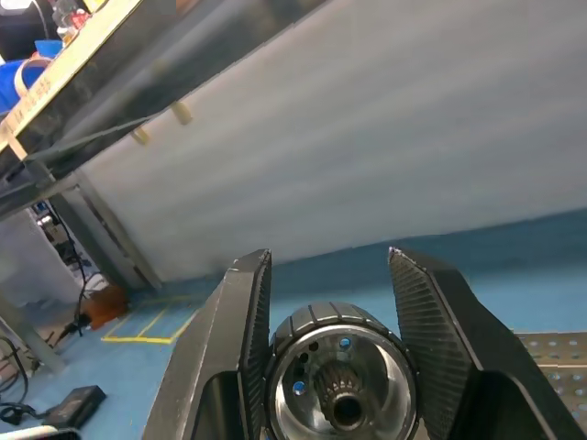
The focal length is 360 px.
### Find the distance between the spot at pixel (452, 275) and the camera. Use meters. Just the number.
0.078

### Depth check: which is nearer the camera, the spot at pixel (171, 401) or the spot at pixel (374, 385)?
spot at pixel (171, 401)

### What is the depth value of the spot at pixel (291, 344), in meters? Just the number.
0.080

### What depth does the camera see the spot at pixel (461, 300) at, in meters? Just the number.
0.072

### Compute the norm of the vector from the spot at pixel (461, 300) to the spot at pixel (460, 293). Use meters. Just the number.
0.002

